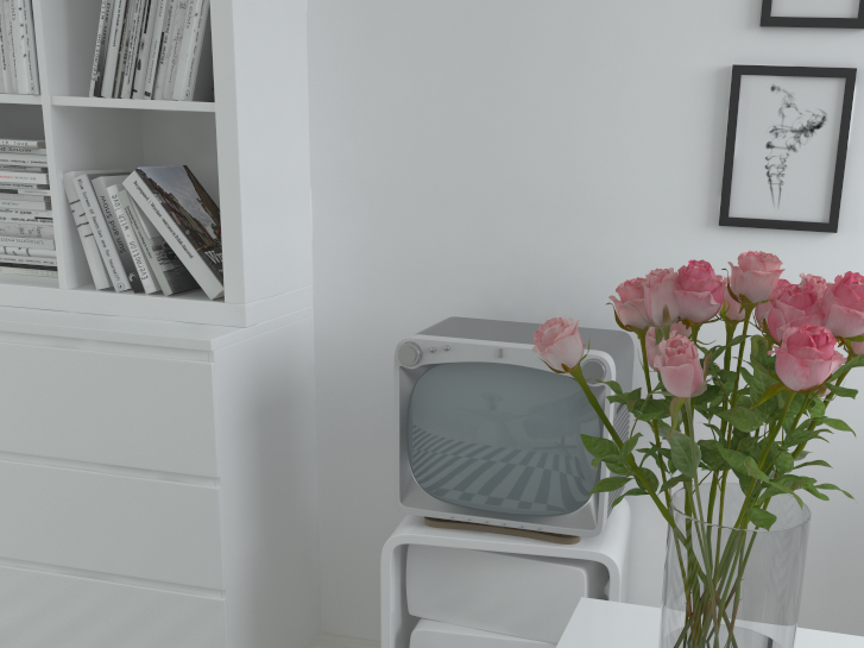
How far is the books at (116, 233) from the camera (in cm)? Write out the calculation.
Endpoints: (98, 176), (134, 292)
Physical size ≈ 25.8 cm
Size in the image = √((134 − 98)² + (292 − 176)²) = 121 px
Focal length ≈ 1050 px
Distance = focal length × physical size / size in the image = 1050 × 25.8 / 121 = 223.9 cm
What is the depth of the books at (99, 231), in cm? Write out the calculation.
Endpoints: (77, 172), (126, 291)
Physical size ≈ 27.1 cm
Size in the image = √((126 − 77)² + (291 − 172)²) = 129 px
Distance = focal length × physical size / size in the image = 1050 × 27.1 / 129 = 220.6 cm
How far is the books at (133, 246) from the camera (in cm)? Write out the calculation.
Endpoints: (113, 184), (152, 293)
Physical size ≈ 24.4 cm
Size in the image = √((152 − 113)² + (293 − 184)²) = 116 px
Distance = focal length × physical size / size in the image = 1050 × 24.4 / 116 = 220.9 cm
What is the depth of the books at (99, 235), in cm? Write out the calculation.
Endpoints: (72, 171), (117, 291)
Physical size ≈ 27.2 cm
Size in the image = √((117 − 72)² + (291 − 171)²) = 128 px
Distance = focal length × physical size / size in the image = 1050 × 27.2 / 128 = 223.1 cm
